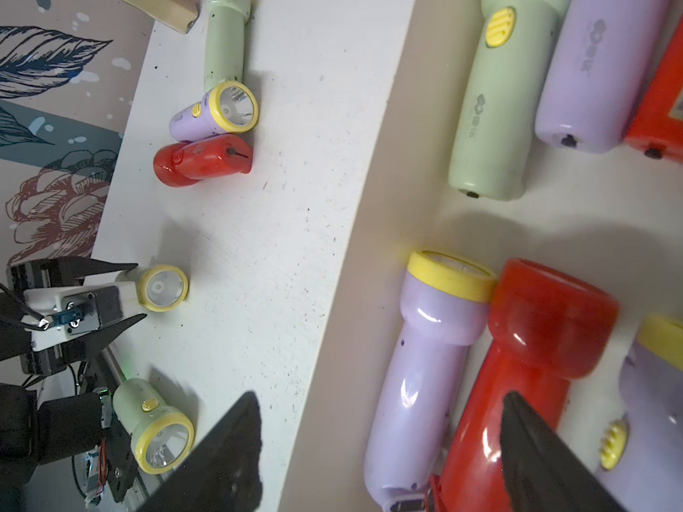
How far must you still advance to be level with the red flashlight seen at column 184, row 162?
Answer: 26.8 cm.
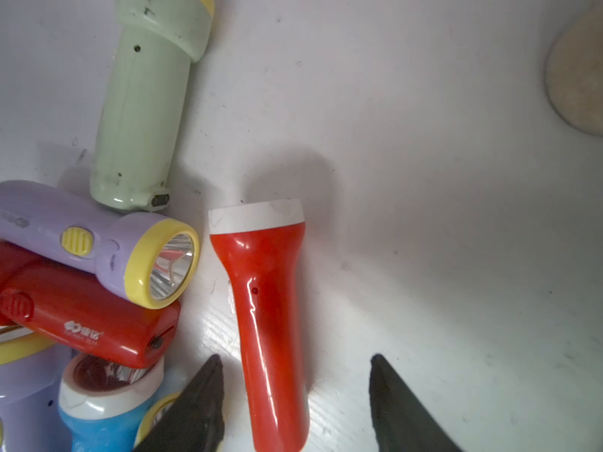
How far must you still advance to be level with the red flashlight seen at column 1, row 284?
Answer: 4.4 cm.
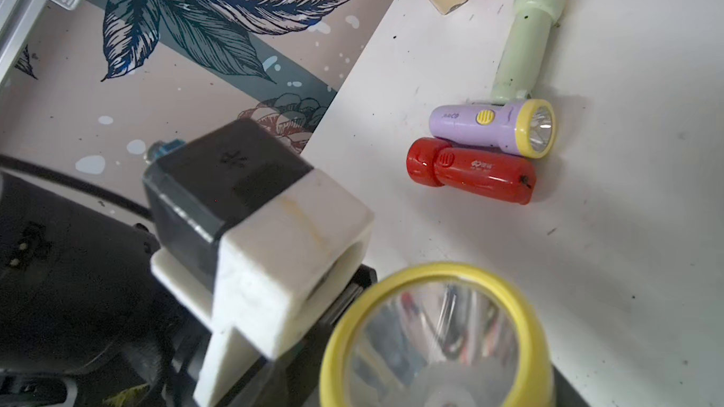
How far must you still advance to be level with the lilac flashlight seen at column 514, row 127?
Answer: 20.8 cm.
